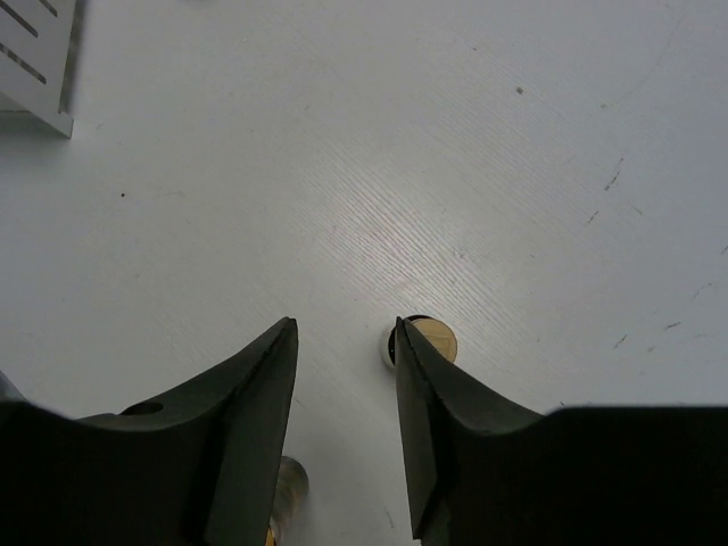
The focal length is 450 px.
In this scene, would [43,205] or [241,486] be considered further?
[43,205]

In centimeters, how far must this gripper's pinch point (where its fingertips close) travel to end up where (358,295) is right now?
21.7

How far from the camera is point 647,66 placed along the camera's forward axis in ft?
1.27

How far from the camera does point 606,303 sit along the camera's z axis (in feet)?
1.18

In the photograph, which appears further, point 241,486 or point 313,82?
point 313,82

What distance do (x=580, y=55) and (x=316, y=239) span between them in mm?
285

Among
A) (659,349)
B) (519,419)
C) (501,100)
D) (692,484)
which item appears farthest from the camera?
(501,100)

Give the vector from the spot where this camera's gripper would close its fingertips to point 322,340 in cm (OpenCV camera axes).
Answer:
(-2.8, 3.3, 21.2)

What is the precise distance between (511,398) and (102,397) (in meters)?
0.33

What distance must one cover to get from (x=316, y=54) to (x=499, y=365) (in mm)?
315

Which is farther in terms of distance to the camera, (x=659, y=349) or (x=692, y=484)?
(x=659, y=349)

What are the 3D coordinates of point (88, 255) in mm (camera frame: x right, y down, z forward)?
(-237, -21, 379)

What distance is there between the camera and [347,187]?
38.0 cm

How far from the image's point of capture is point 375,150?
0.38 m

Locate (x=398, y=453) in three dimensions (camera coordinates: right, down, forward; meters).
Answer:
(0.027, 0.135, 0.346)

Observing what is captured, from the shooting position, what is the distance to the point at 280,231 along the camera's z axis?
0.38 m

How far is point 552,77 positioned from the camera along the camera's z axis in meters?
0.39

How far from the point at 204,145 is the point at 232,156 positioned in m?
0.03

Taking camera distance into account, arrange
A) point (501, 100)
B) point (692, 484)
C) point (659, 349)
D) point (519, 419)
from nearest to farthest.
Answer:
1. point (692, 484)
2. point (519, 419)
3. point (659, 349)
4. point (501, 100)

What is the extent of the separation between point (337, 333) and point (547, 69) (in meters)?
0.29

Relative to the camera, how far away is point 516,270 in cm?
36.5

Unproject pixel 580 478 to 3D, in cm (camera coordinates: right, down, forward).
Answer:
(1.6, 1.5, 3.3)

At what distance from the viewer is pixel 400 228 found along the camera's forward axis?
1.225 ft

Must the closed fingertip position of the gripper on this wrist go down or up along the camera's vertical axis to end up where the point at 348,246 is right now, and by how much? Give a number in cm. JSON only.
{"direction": "up", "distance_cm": 4.4}

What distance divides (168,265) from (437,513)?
35.3cm

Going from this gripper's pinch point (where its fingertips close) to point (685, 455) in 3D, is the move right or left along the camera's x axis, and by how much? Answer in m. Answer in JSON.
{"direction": "right", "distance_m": 0.030}

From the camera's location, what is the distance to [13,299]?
376 millimetres
